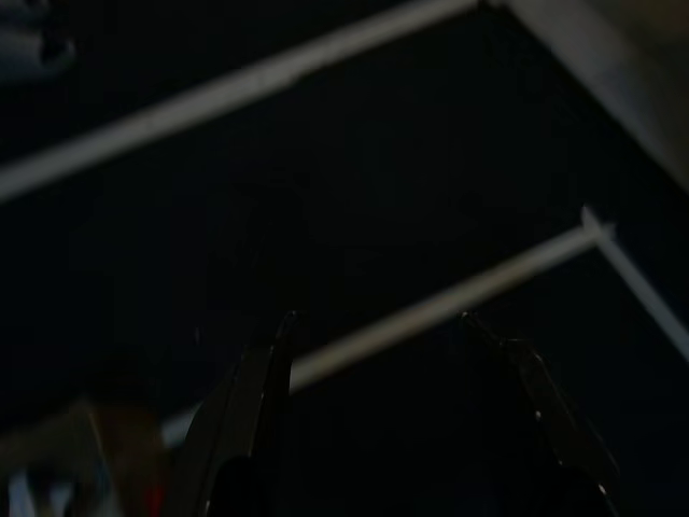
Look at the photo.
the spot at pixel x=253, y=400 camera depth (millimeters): 76
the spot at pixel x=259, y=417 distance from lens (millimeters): 73
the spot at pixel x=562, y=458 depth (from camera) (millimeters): 67
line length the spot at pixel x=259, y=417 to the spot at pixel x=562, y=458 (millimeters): 48
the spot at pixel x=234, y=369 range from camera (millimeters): 82
